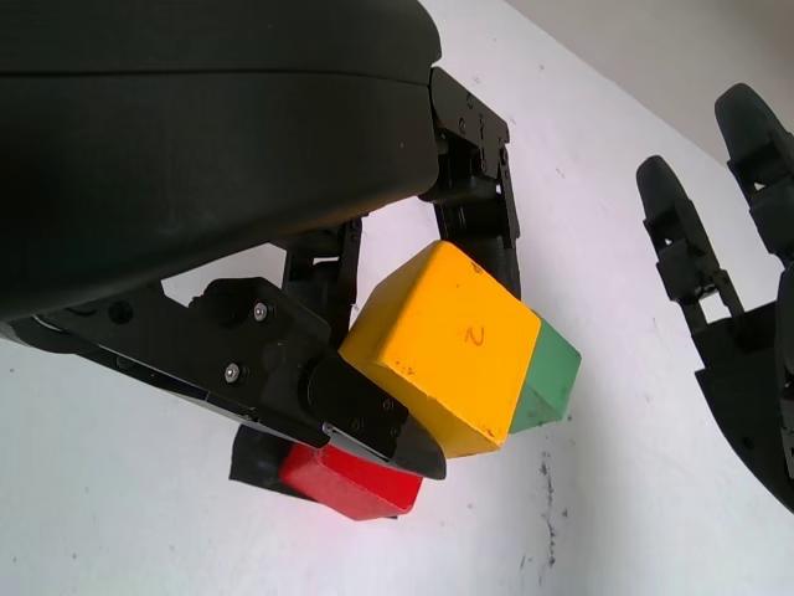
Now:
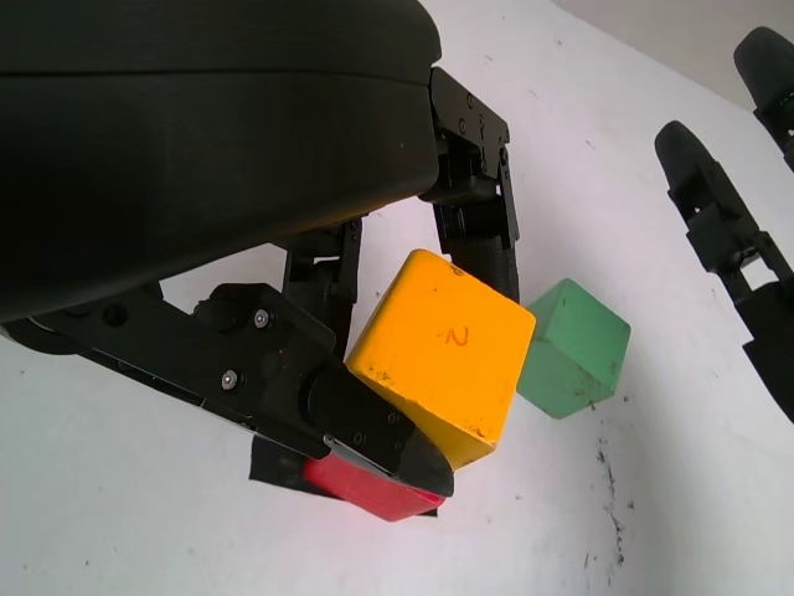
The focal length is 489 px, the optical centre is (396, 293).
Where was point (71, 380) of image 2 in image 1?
[61, 378]
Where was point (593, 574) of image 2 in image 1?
[527, 574]
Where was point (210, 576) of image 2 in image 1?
[188, 570]
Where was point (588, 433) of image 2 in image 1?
[534, 448]
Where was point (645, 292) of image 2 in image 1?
[597, 319]
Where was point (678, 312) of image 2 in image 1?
[623, 339]
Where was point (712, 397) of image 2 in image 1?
[644, 419]
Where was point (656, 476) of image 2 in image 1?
[589, 488]
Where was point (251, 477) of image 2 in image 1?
[231, 478]
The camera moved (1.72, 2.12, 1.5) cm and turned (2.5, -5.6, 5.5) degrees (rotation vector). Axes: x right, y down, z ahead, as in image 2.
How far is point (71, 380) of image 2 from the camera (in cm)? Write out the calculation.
Match in image 1: (61, 378)
Lens distortion: small
Corrected for the turn = (61, 378) rotated by (-2.5, 5.6, -5.5) degrees = (134, 423)
Parallax in x = 134 - 71 = 63 px
Pixels from centre = 134 - 396 = -262 px
Depth = (focal length × move right - pixels from centre × move ahead) / parallax = (489 × 1.72 - (-262) × 1.5) / 63 = (841.08 - (-393)) / 63 = 1234.08 / 63 = 19.6 cm
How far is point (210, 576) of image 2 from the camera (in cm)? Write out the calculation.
Match in image 1: (188, 570)
Lens distortion: small
Corrected for the turn = (188, 570) rotated by (-2.5, 5.6, -5.5) degrees = (265, 605)
Parallax in x = 265 - 210 = 55 px
Pixels from centre = 265 - 396 = -131 px
Depth = (focal length × move right - pixels from centre × move ahead) / parallax = (489 × 1.72 - (-131) × 1.5) / 55 = (841.08 - (-196.5)) / 55 = 1037.58 / 55 = 18.9 cm
